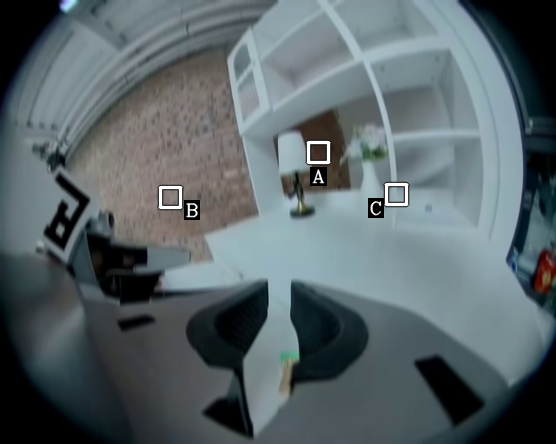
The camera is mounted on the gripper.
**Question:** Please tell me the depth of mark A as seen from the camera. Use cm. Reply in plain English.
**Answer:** That's 100.0 cm.

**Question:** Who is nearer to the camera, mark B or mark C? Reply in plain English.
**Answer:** Looks like mark C.

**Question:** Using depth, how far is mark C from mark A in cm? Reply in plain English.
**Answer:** Somewhere around 85.3 cm.

